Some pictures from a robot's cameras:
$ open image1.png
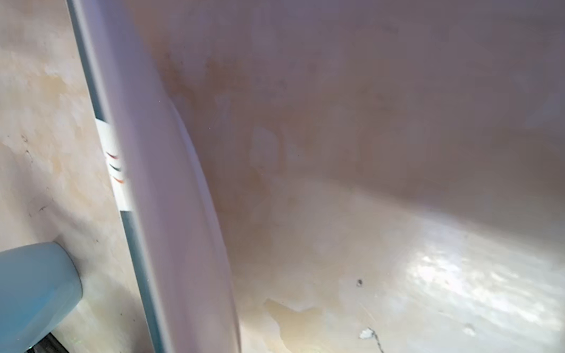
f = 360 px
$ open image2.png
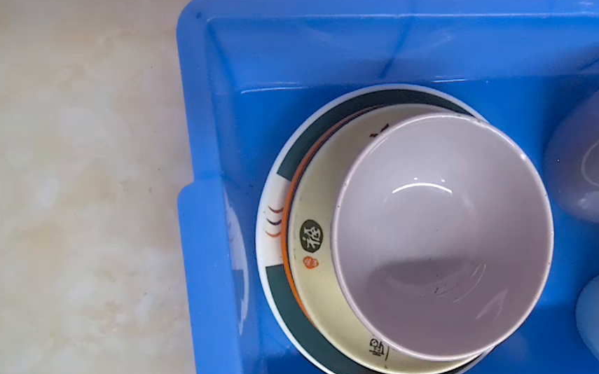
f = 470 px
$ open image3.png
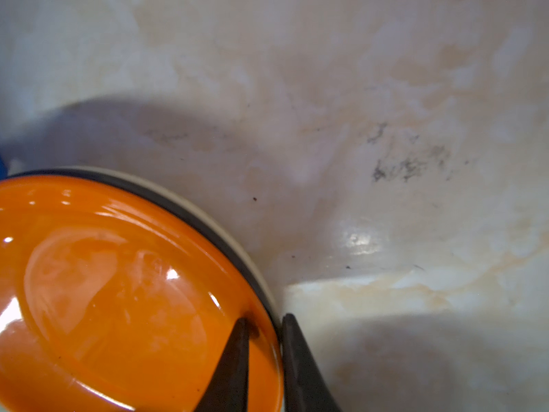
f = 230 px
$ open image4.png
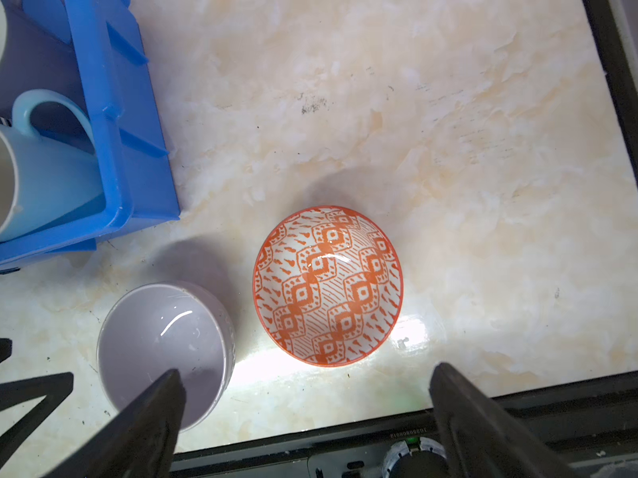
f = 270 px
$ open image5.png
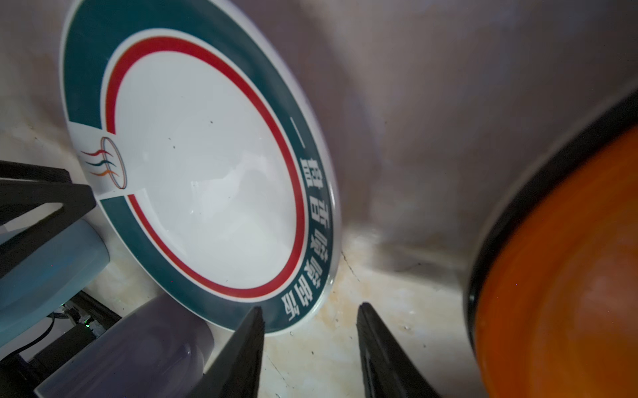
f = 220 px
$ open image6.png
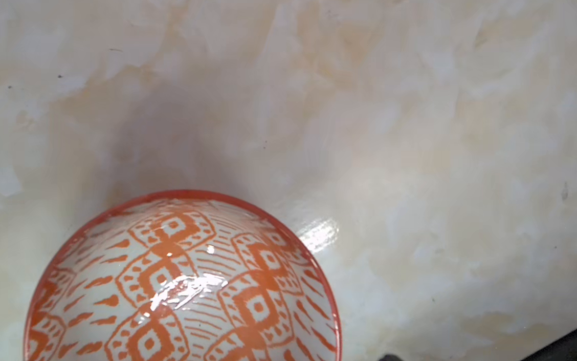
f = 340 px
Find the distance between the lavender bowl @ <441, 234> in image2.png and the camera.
Its depth is about 10.6 inches.
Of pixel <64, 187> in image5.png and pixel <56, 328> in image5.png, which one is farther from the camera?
Pixel <56, 328> in image5.png.
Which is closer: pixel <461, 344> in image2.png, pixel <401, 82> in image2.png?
Pixel <461, 344> in image2.png is closer to the camera.
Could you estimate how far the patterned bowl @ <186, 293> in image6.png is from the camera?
Roughly 6.6 inches.
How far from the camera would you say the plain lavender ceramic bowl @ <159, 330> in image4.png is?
11.0 inches, roughly.
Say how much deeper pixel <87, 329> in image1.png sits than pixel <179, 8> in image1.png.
Something like 6.8 inches.
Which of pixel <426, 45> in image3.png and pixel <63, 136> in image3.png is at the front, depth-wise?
Closer: pixel <426, 45> in image3.png
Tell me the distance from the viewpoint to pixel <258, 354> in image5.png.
It's about 3.4 inches away.
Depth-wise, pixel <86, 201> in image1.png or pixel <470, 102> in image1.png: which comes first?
The nearer one is pixel <470, 102> in image1.png.
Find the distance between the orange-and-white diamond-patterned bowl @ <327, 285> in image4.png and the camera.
About 10.2 inches from the camera.
